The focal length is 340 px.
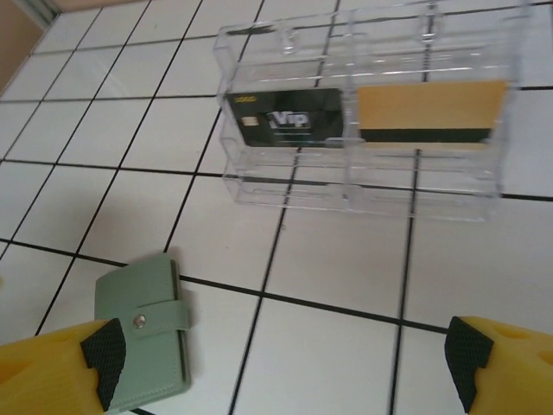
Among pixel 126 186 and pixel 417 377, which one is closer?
pixel 417 377

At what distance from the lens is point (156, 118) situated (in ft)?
1.267

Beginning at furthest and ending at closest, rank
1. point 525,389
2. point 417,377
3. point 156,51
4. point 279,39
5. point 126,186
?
1. point 156,51
2. point 279,39
3. point 126,186
4. point 417,377
5. point 525,389

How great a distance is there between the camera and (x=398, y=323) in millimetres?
222

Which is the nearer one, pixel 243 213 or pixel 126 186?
pixel 243 213

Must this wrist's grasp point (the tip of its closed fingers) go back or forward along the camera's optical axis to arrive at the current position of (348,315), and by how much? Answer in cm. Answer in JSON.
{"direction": "forward", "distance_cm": 14.1}

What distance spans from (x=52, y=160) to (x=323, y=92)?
351 millimetres

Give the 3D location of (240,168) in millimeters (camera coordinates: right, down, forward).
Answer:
(-33, -40, 317)

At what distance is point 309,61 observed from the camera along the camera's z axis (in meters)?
0.355

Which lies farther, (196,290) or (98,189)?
(98,189)

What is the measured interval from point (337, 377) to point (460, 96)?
0.191m

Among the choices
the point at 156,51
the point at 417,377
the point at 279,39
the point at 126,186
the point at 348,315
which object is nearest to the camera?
the point at 417,377

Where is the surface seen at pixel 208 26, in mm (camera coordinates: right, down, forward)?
(-87, -239, 438)

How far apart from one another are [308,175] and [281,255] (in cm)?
7.3

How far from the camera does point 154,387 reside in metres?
0.235

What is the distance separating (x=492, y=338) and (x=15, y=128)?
0.578 m

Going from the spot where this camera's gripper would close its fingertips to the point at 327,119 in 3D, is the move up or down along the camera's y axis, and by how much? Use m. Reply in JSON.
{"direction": "up", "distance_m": 0.101}

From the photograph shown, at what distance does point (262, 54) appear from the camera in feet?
1.254

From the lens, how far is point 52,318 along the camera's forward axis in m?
0.304

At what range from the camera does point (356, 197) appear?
10.65 inches

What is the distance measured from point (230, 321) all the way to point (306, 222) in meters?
0.096

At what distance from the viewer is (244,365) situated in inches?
9.38

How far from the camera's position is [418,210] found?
25.1 centimetres

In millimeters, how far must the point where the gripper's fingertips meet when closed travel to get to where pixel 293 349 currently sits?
153

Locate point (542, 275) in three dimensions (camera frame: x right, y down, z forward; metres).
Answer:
(0.166, 0.040, 0.211)

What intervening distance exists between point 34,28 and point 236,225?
23.84 inches

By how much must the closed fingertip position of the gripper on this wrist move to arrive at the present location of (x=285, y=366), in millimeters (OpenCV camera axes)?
(4, 71, 137)
